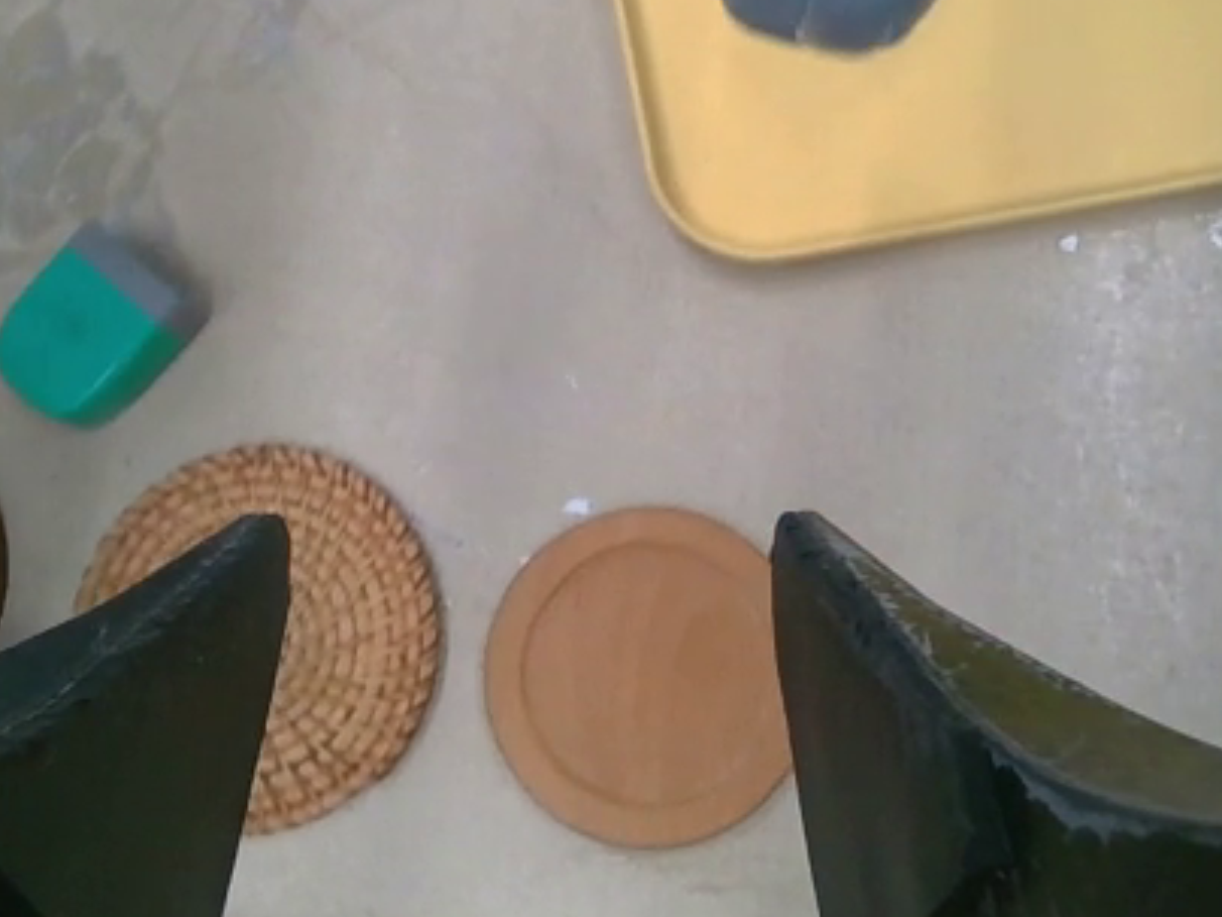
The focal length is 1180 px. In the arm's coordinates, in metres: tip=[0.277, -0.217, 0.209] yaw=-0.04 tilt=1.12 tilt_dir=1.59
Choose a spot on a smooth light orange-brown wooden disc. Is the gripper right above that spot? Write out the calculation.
Smooth light orange-brown wooden disc: at (627, 655)
Going straight down, the gripper lands at: (637, 629)
Error right in the picture ≈ -0.003 m
Error up in the picture ≈ -0.007 m
Picture right, in the arm's axes = (cos(yaw), sin(yaw)) = (cos(-0.04), sin(-0.04)) = (0.999, -0.040)
Picture up, in the arm's axes = (-sin(yaw), cos(yaw)) = (0.040, 0.999)
Move = error right * picture right + error up * picture up = -0.003 * (0.999, -0.040) + (-0.007) * (0.040, 0.999) = (-0.003, -0.007) m
Target = tip + move = (0.277, -0.217) + (-0.003, -0.007) = (0.274, -0.224) m
Distance to move = sqrt((-0.003)^2 + (-0.007)^2) = 0.008 m
Lined up (within 0.02 m)? 0.008 < 0.02, so yes
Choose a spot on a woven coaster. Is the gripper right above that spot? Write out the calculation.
Woven coaster: at (367, 634)
Going straight down, the gripper lands at: (637, 629)
Error right in the picture ≈ -0.076 m
Error up in the picture ≈ -0.001 m
Picture right, in the arm's axes = (cos(yaw), sin(yaw)) = (cos(-0.04), sin(-0.04)) = (0.999, -0.040)
Picture up, in the arm's axes = (-sin(yaw), cos(yaw)) = (0.040, 0.999)
Move = error right * picture right + error up * picture up = -0.076 * (0.999, -0.040) + (-0.001) * (0.040, 0.999) = (-0.076, 0.002) m
Target = tip + move = (0.277, -0.217) + (-0.076, 0.002) = (0.201, -0.215) m
Distance to move = sqrt((-0.076)^2 + 0.002^2) = 0.076 m
Lined up (within 0.02 m)? 0.076 >= 0.02, so no
